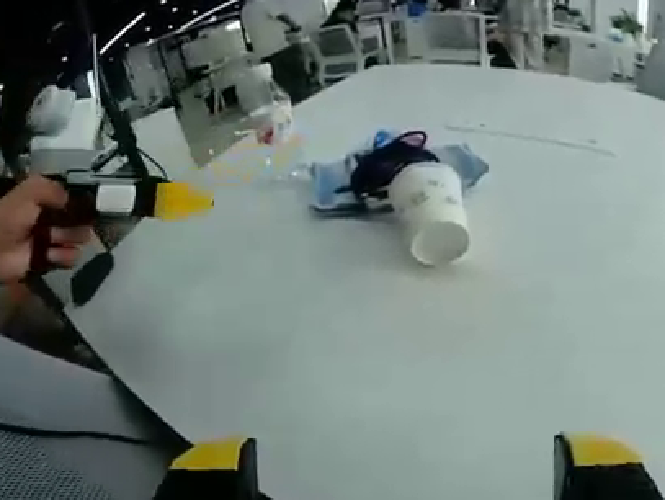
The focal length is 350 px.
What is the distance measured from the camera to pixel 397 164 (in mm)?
367

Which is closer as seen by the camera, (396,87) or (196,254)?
(196,254)

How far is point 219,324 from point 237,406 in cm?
9.5

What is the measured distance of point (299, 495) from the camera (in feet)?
0.58

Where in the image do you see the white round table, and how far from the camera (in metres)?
[659,317], 0.185 metres

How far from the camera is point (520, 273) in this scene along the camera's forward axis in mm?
266

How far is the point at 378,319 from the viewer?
0.886 ft

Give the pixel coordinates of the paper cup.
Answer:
(433,214)

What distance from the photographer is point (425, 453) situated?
178 millimetres

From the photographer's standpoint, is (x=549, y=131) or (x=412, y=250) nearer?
(x=412, y=250)

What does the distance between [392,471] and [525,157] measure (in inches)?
16.97

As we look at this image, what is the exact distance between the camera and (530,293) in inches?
9.74

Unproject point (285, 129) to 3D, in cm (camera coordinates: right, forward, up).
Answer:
(-7.1, 46.4, 16.8)

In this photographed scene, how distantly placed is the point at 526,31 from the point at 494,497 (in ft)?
8.87

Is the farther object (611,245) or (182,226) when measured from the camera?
(182,226)

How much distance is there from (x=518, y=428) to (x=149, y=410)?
0.30 metres

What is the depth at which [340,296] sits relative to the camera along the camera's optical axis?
0.987ft

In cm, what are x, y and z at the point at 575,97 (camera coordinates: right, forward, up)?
(54.9, 61.8, 39.5)

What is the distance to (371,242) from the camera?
1.140 ft
